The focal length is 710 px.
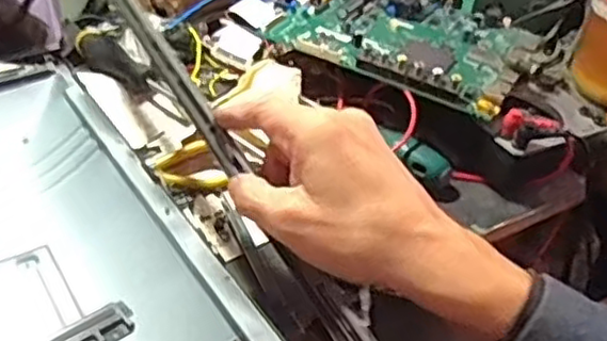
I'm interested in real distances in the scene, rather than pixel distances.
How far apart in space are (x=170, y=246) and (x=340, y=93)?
0.228m

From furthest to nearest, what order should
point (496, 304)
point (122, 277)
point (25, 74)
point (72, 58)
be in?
point (72, 58), point (25, 74), point (122, 277), point (496, 304)

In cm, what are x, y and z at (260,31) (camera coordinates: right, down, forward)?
(-3.6, -11.5, 57.5)

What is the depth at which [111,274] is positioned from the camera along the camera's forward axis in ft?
1.378

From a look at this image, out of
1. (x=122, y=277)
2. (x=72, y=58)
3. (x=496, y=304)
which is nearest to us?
(x=496, y=304)

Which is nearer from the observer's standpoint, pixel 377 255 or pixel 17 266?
pixel 377 255

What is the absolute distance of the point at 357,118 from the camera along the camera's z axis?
378 millimetres

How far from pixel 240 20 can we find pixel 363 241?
0.956ft

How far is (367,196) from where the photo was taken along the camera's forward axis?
35.7cm

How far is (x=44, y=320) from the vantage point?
1.321 ft

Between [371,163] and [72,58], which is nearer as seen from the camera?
[371,163]

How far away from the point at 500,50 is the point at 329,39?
144 millimetres

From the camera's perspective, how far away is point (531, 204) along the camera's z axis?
1.777 feet

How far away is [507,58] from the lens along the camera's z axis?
0.580 metres

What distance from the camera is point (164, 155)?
52.4 centimetres

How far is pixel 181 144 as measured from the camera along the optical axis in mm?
531

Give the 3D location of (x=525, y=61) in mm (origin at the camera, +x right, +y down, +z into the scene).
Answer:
(175, -89, 580)

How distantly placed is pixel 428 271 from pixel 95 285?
0.645ft

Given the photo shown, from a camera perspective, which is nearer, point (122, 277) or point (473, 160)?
point (122, 277)

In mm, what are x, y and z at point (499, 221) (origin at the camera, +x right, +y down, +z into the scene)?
(135, 34, 518)

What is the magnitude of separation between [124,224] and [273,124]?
0.414 ft

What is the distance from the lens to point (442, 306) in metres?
0.352

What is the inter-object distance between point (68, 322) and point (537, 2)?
538 millimetres
